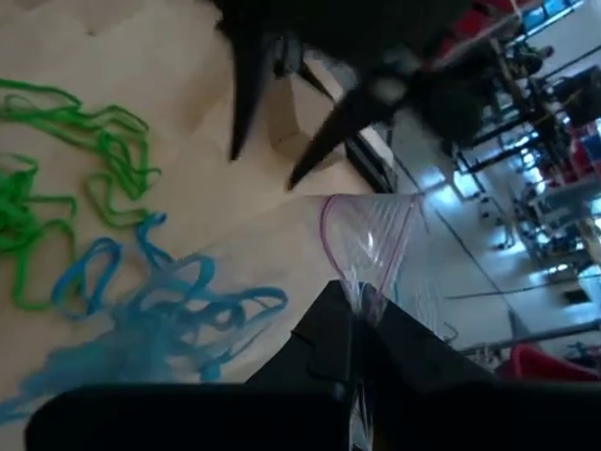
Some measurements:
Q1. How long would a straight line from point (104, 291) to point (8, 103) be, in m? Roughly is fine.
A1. 0.16 m

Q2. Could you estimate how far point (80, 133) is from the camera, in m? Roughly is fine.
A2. It's roughly 0.35 m from the lens.

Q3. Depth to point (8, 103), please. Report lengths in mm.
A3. It's 313 mm away.

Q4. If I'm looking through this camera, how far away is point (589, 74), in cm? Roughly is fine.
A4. About 352 cm.

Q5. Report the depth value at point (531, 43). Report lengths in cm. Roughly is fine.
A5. It's 404 cm away.

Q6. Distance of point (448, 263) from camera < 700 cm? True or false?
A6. true

